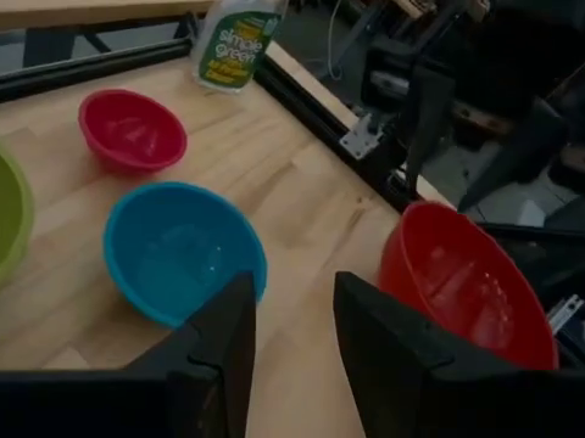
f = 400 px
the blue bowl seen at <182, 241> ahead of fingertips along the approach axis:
28.5 centimetres.
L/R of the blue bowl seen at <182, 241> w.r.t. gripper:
Left.
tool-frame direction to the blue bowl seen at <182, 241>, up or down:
Down.
